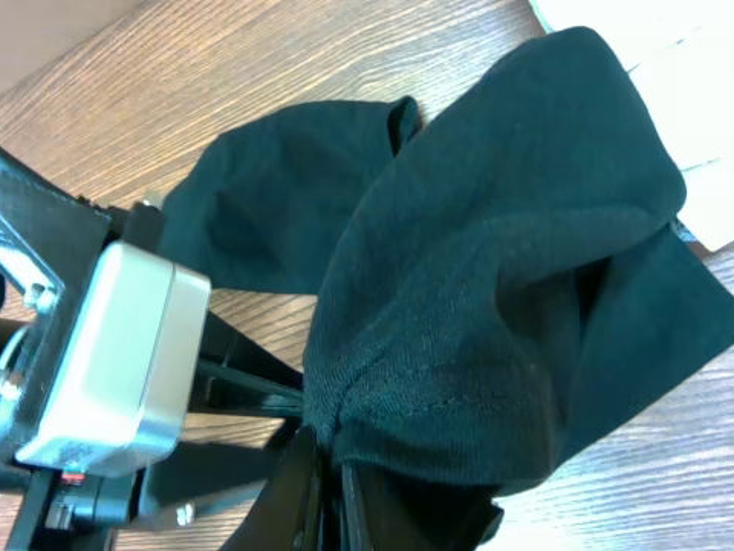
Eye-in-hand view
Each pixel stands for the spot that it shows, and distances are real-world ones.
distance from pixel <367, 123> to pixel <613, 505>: 27.9 centimetres
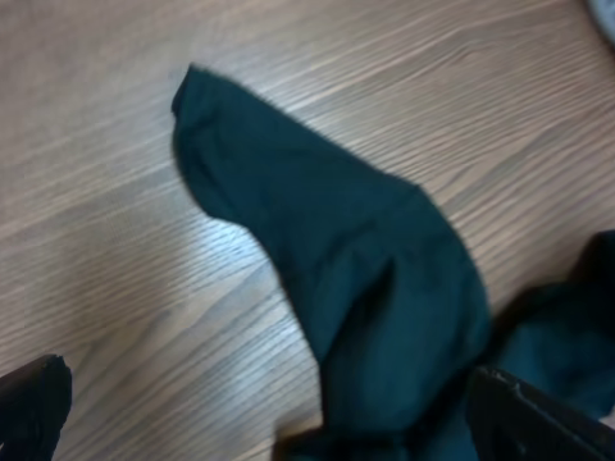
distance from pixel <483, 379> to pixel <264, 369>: 23.2 centimetres
